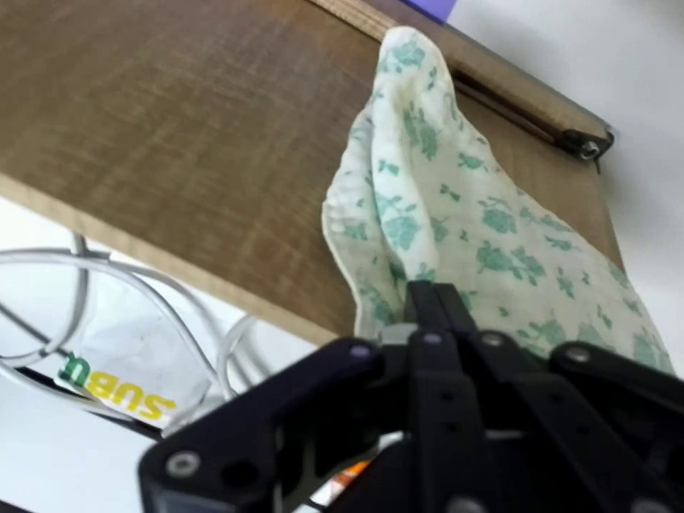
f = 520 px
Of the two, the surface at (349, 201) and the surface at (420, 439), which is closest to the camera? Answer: The surface at (420, 439).
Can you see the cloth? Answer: Yes.
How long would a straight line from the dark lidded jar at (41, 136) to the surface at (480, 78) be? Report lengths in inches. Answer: I can't see the dark lidded jar here.
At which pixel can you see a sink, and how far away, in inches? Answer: I don't see the sink anywhere in the frame.
